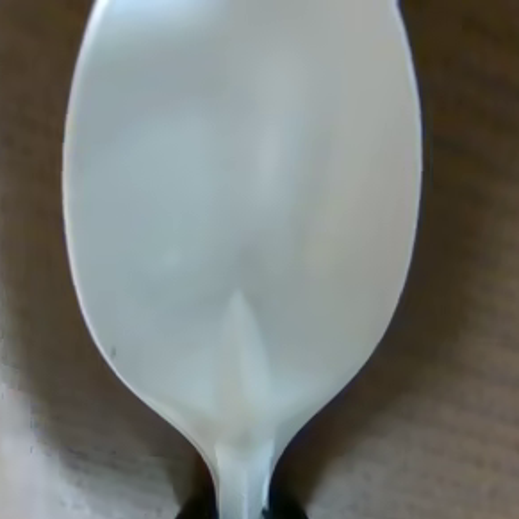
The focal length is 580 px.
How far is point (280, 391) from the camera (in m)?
0.08
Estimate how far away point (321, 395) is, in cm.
8.4
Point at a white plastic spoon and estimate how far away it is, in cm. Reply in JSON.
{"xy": [243, 140], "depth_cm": 6.6}
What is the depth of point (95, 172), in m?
0.07
